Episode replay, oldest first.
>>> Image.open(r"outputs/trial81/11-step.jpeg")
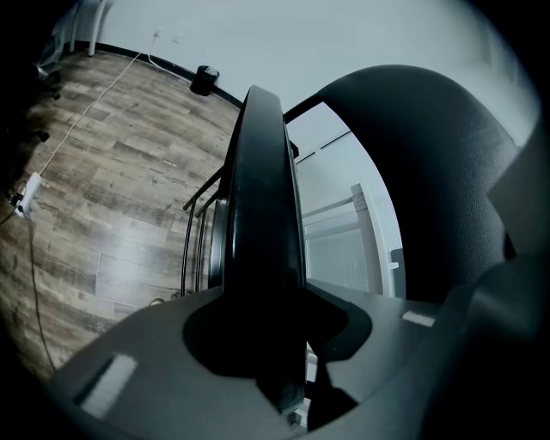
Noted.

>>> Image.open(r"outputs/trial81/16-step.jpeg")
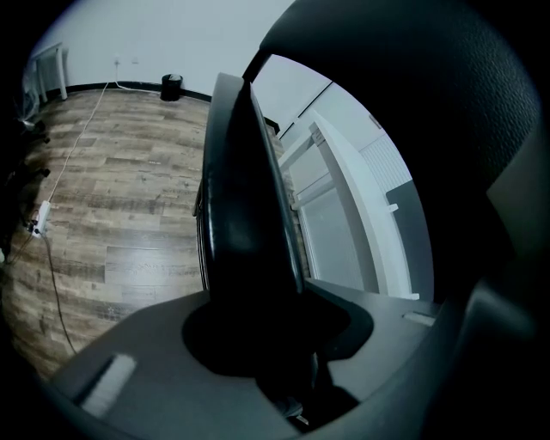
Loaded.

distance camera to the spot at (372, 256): 25.5 centimeters
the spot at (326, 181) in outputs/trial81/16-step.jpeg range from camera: 105.6 centimeters
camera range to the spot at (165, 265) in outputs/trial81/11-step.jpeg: 51.0 centimeters
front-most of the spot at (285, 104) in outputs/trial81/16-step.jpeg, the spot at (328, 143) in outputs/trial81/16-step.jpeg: the spot at (328, 143) in outputs/trial81/16-step.jpeg
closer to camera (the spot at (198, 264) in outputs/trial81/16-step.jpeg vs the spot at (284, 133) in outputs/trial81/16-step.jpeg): the spot at (198, 264) in outputs/trial81/16-step.jpeg
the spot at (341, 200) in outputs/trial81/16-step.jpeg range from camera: 37.1 centimeters
